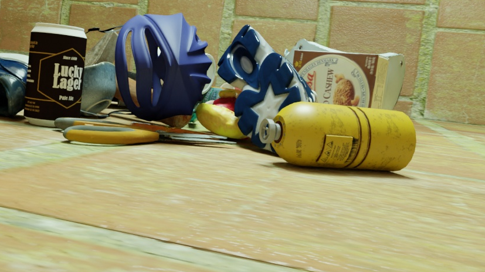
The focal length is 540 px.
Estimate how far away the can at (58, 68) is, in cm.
70.0
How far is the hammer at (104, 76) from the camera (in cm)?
91.8
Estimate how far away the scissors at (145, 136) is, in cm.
65.3
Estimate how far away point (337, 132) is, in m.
0.545
